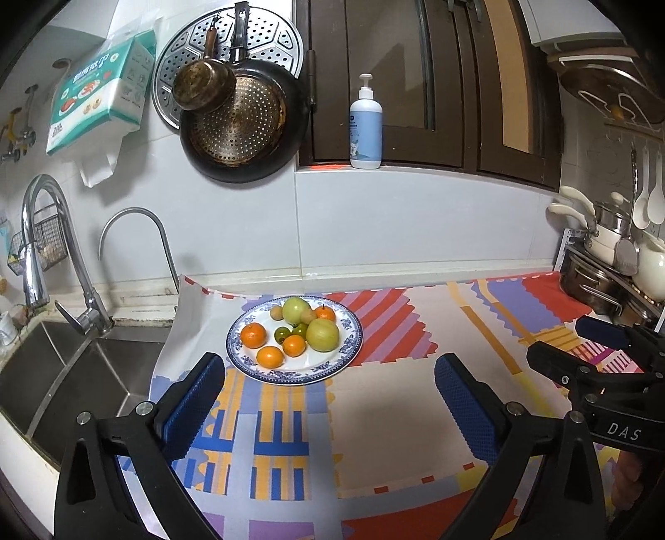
Can you tell how far the surface at x=205, y=241 is from the camera? No need to be exact. Say it as you would aloud.
=> Four hundred fifty-eight millimetres
Between the surface at x=341, y=333 and the surface at x=389, y=276, what's closest to the camera?
=> The surface at x=341, y=333
What's the range from the camera to the surface at x=516, y=206? No need to be exact. Say it as you would aloud.
=> Four hundred sixty-two millimetres
How far from the surface at x=324, y=351 is the surface at x=341, y=333? No need to be exact. Say it as you would aloud.
=> Forty-eight millimetres
How far is the surface at x=423, y=182 from me, looking through this camera? No need to be exact. Say it as you would aloud.
=> Four hundred thirty-five millimetres
I'd like the distance from the camera to the surface at x=430, y=225. No need to be exact. Say it as you would aloud.
=> Four hundred seventy-eight millimetres
The surface at x=324, y=351 is how far from the camera? No need to be exact. Say it as you would aloud.
=> Three hundred seventy-three millimetres
